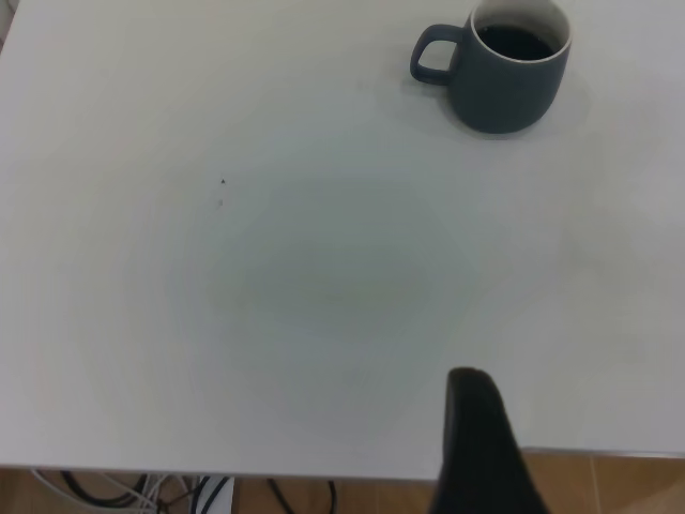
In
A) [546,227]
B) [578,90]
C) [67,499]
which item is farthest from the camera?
[67,499]

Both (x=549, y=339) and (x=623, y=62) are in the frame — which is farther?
(x=623, y=62)

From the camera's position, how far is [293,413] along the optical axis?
470mm

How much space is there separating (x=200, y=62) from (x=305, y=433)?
1.164 ft

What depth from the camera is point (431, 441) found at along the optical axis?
0.318 feet

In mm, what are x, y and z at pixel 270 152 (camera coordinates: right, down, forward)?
(-69, -97, 568)

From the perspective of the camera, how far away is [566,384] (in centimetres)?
48.4

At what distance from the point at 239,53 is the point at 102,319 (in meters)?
0.279

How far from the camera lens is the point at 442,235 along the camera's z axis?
0.536m

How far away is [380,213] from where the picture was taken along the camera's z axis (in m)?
0.544

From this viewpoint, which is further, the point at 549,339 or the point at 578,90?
the point at 578,90

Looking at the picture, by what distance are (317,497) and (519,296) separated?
1.033 metres

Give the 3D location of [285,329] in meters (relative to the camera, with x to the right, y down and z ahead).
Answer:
(-0.049, 0.049, 0.497)

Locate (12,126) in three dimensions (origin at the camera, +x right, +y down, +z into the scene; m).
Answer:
(-0.291, -0.119, 0.572)

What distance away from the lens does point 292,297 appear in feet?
1.669

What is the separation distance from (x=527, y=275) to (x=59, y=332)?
1.182 feet

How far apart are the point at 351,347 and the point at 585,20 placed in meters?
0.405

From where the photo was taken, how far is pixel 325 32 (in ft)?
2.064

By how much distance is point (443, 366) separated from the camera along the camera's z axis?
19.18 inches

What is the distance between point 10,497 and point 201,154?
1253 millimetres

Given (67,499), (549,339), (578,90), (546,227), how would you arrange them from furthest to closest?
(67,499), (578,90), (546,227), (549,339)

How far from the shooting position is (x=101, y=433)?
1.513ft

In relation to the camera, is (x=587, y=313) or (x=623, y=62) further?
(x=623, y=62)
